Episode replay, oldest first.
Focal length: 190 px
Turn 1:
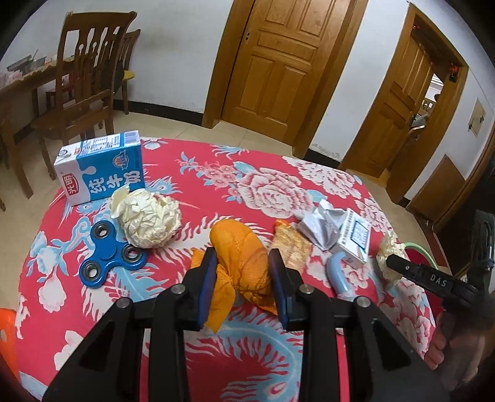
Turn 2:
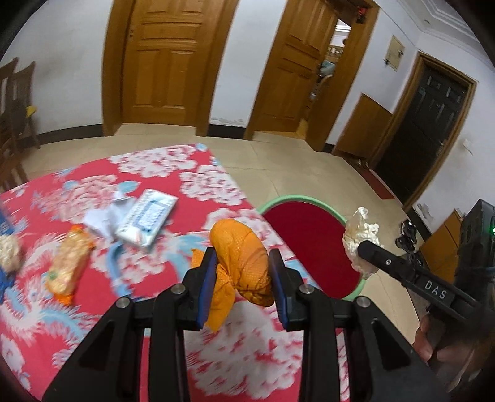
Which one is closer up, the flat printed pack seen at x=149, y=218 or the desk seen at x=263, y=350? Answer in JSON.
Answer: {"answer": "desk"}
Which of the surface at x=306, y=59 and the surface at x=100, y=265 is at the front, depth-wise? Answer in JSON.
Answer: {"answer": "surface at x=100, y=265"}
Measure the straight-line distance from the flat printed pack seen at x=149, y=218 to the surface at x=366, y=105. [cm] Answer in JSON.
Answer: {"answer_cm": 241.2}
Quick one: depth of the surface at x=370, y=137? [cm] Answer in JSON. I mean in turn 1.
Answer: {"answer_cm": 163.1}
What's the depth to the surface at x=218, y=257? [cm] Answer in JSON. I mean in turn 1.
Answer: {"answer_cm": 11.7}
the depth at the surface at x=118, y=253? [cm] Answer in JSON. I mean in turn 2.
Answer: {"answer_cm": 19.1}
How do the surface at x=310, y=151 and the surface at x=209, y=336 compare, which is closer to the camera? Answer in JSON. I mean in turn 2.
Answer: {"answer": "surface at x=209, y=336"}
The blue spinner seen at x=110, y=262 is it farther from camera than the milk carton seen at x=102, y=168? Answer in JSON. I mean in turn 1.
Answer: {"answer": false}
